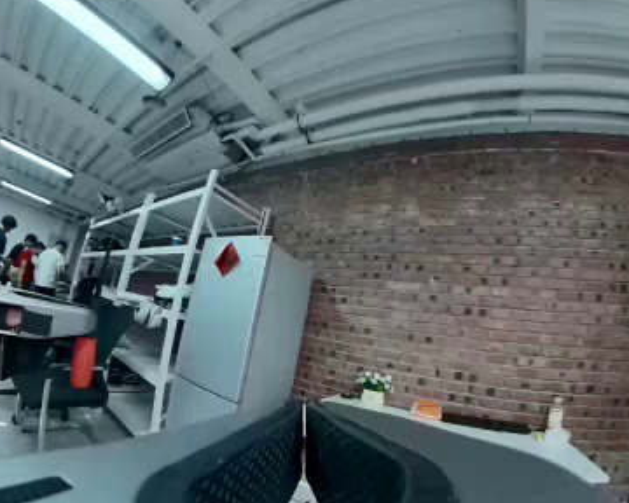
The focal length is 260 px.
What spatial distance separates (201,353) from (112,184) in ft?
14.565

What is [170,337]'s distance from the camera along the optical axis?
1.374 meters

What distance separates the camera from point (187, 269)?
1501 millimetres

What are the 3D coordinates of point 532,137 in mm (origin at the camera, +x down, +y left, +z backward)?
(-786, -1433, -1427)

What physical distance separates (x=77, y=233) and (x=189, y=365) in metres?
6.716

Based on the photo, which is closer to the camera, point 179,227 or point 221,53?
point 221,53

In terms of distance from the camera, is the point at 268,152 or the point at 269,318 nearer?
the point at 269,318

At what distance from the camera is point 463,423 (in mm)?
1034

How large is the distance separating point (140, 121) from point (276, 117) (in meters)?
1.675

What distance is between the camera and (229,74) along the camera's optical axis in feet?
5.741

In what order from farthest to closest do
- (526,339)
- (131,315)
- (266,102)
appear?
(266,102)
(131,315)
(526,339)

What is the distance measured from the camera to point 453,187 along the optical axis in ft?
5.206

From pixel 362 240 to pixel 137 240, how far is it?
1902 mm

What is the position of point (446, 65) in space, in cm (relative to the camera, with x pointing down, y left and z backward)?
(-129.8, -90.5, -155.2)

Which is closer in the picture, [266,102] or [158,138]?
[266,102]

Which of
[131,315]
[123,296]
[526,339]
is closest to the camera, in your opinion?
[526,339]

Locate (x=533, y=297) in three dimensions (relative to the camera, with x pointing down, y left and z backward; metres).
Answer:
(0.221, -1.165, -1.167)

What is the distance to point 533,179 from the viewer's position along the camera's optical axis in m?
1.352

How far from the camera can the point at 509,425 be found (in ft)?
3.176

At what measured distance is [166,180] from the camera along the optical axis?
120.86 inches

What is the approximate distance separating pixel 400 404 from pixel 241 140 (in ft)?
7.575

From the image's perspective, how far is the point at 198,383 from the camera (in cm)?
122.1

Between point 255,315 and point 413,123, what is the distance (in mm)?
1567
